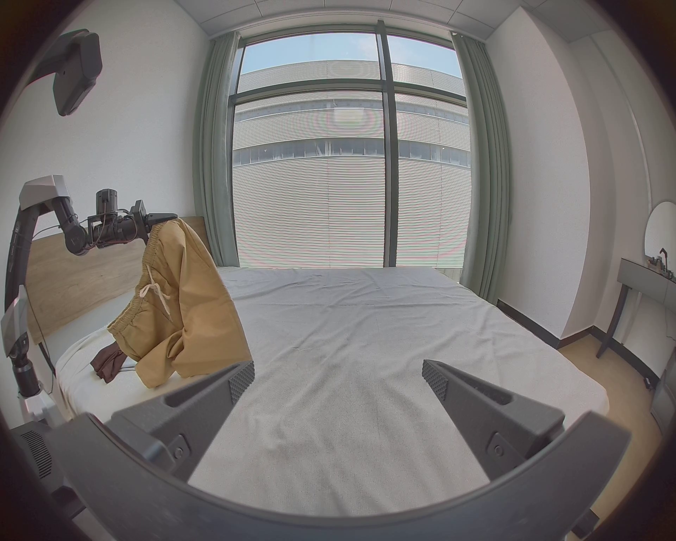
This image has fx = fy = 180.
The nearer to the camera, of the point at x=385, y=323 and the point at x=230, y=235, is the point at x=385, y=323.
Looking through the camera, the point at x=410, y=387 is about 37.1 cm away.
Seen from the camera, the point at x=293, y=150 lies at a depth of 137.4 cm.
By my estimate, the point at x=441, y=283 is 106.6 cm from the camera.
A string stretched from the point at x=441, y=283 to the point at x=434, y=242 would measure 52.9 cm.
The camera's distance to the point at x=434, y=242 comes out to 144.9 cm.
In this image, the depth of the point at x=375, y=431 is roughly 27.9 cm.
